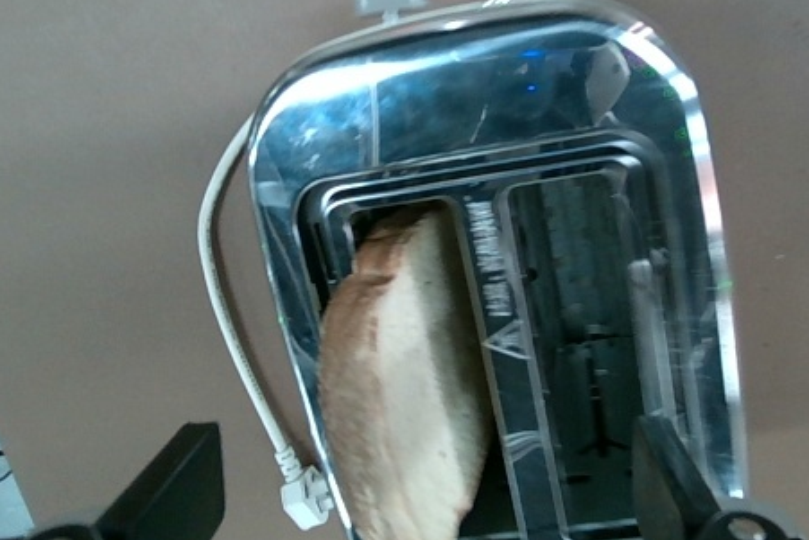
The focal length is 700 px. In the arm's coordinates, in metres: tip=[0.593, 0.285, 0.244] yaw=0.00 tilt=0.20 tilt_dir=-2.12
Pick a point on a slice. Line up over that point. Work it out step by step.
Slice: pixel (404, 397)
Going straight down, the gripper lands at: (468, 296)
Offset right in the image ≈ -0.016 m
Offset up in the image ≈ -0.016 m
Image right, in the arm's axes = (cos(yaw), sin(yaw)) = (cos(0.00), sin(0.00)) = (1.000, 0.000)
Image up, in the arm's axes = (-sin(yaw), cos(yaw)) = (0.000, 1.000)
Move = offset right * image right + offset up * image up = -0.016 * (1.000, 0.000) + (-0.016) * (0.000, 1.000) = (-0.016, -0.016) m
Target = tip + move = (0.593, 0.285) + (-0.016, -0.016) = (0.577, 0.269) m
Length of the move = sqrt((-0.016)^2 + (-0.016)^2) = 0.023 m
Lined up to begin with (within 0.02 m)? 0.023 >= 0.02, so no
